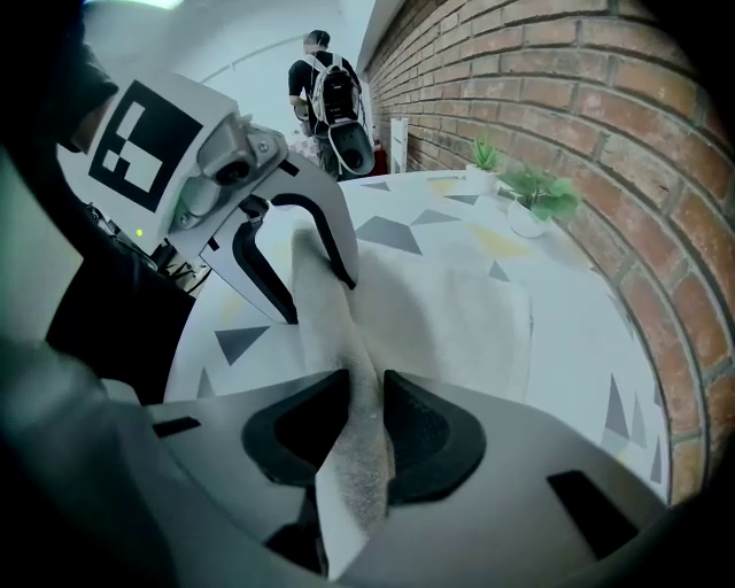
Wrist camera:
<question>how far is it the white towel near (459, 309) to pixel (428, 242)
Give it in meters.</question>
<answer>About 0.097 meters</answer>
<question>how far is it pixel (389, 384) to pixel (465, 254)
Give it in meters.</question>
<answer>About 0.168 meters</answer>
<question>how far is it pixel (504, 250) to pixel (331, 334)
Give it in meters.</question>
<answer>About 0.226 meters</answer>
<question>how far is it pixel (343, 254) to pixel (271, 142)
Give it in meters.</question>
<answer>About 0.088 meters</answer>
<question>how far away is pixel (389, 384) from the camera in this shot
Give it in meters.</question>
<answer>About 0.103 meters</answer>
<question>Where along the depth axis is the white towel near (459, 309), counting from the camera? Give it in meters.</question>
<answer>About 0.149 meters</answer>
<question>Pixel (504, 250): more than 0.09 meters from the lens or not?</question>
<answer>Yes</answer>
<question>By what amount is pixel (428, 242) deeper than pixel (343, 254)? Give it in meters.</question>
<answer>About 0.076 meters</answer>
